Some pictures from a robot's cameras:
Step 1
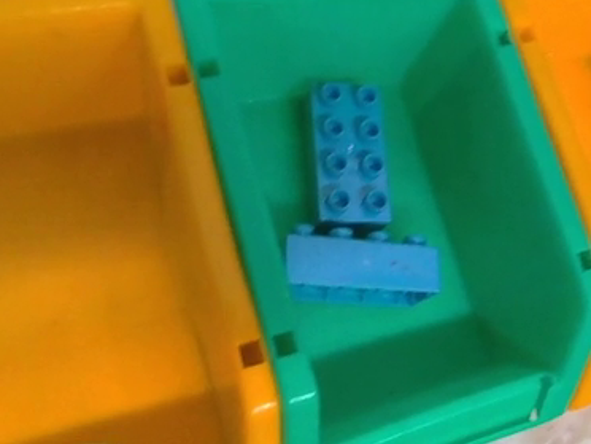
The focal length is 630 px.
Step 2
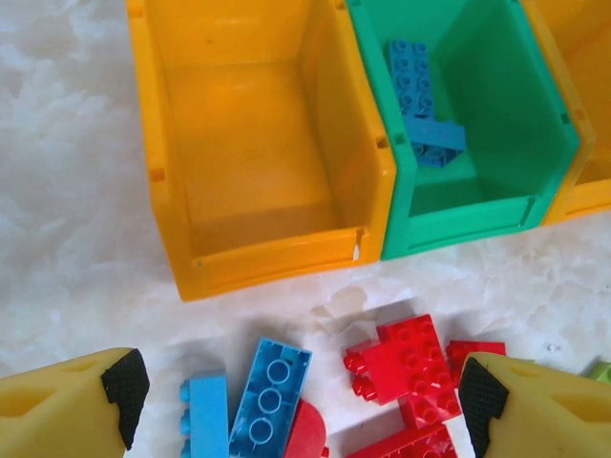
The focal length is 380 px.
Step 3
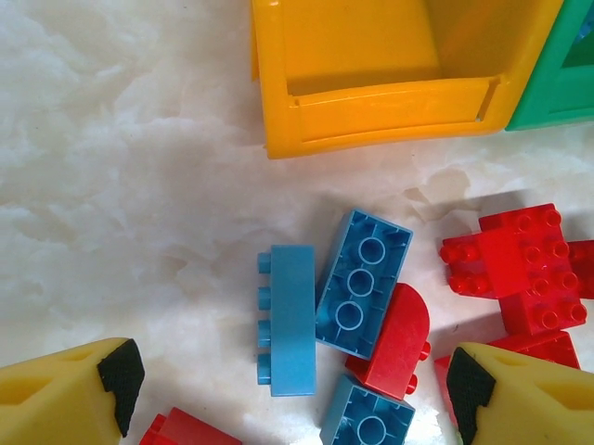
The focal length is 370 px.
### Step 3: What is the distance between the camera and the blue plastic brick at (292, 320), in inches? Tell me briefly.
Looks like 6.1 inches.

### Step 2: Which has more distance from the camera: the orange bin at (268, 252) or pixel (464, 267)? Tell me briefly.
pixel (464, 267)

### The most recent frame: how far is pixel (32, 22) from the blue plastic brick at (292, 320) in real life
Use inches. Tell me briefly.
Looks like 8.0 inches.

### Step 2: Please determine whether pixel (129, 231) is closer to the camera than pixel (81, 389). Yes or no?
No

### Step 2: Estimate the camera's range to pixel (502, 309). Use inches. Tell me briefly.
Looks like 10.8 inches.

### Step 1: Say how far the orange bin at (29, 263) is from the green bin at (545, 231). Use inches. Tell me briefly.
Approximately 7.6 inches.

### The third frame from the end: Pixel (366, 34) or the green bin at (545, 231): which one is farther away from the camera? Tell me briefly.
Pixel (366, 34), by depth.

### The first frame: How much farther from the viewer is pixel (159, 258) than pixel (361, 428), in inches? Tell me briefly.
1.7 inches more distance.

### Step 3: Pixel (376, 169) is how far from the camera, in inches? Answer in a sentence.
It's about 7.9 inches away.

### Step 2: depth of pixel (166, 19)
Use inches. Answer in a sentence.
It's about 9.0 inches away.

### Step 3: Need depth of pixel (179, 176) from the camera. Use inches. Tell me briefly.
7.4 inches from the camera.

